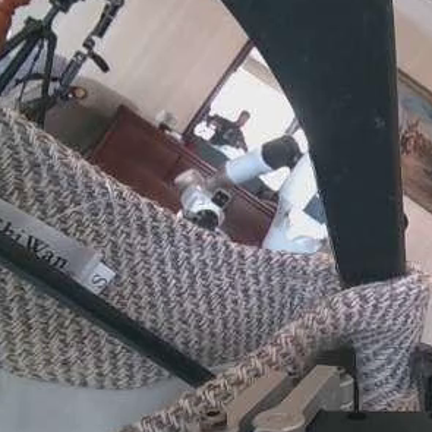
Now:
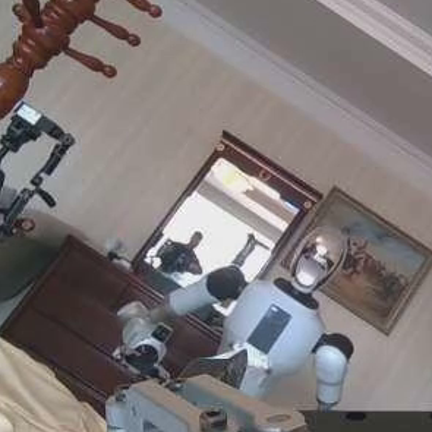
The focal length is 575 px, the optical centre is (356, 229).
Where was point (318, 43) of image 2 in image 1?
out of view
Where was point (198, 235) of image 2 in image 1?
[245, 114]
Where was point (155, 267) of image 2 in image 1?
[206, 139]
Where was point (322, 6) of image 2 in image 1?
out of view
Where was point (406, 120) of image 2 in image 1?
out of view
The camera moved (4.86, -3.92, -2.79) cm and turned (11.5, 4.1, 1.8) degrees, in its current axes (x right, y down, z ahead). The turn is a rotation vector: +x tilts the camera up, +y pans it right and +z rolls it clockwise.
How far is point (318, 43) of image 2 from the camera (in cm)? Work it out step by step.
Match in image 1: out of view, so can't triangulate
Depth ≈ 324.9 cm
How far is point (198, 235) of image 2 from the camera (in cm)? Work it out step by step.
Match in image 1: (245, 114)
Lens distortion: small
Without the rotation = (245, 114) rotated by (-11.5, -4.1, -1.8) degrees = (202, 234)
Disparity in x = 202 - 198 = 4 px, too small to triangulate
Depth ≈ 352.4 cm
